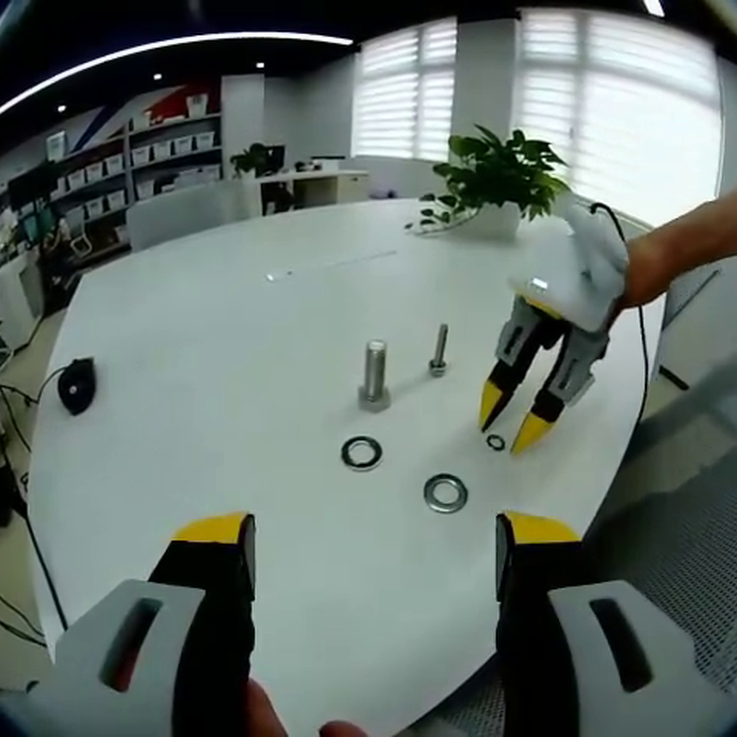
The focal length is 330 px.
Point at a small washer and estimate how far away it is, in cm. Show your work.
Location: (355, 441)
Edges: (341, 453), (381, 453)
Size in the image = 381 − 341 = 40 px
Real size ≈ 3.4 cm
Distance = focal length × real size / size in the image = 330 × 3.4 / 40 = 28.1 cm
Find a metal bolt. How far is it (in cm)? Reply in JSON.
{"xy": [372, 395], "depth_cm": 30.6}
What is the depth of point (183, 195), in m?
0.815
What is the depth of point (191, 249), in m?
0.748
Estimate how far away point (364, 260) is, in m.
0.641
